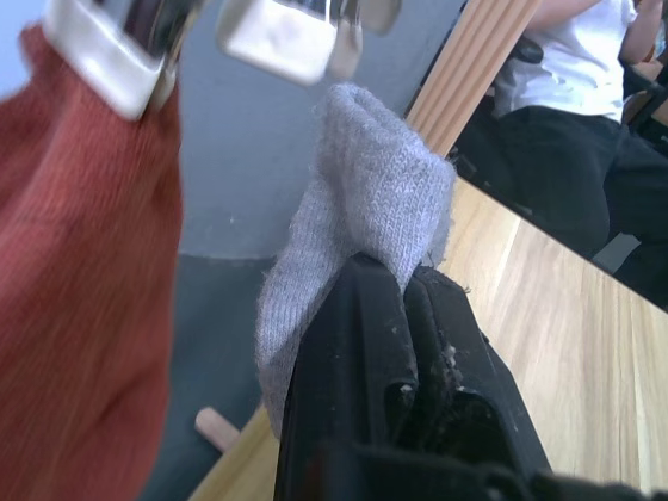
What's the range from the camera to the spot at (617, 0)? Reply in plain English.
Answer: The spot at (617, 0) is at a depth of 93.2 centimeters.
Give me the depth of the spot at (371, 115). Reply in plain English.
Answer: The z-distance from the camera to the spot at (371, 115) is 10.3 centimeters.
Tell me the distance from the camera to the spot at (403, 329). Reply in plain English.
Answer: The photo places the spot at (403, 329) at a depth of 6.8 centimeters.
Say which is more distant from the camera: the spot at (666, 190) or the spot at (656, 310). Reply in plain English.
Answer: Seen from the camera, of the spot at (666, 190) and the spot at (656, 310) the further one is the spot at (666, 190).
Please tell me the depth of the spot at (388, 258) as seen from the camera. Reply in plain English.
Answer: The photo places the spot at (388, 258) at a depth of 8.3 centimeters.
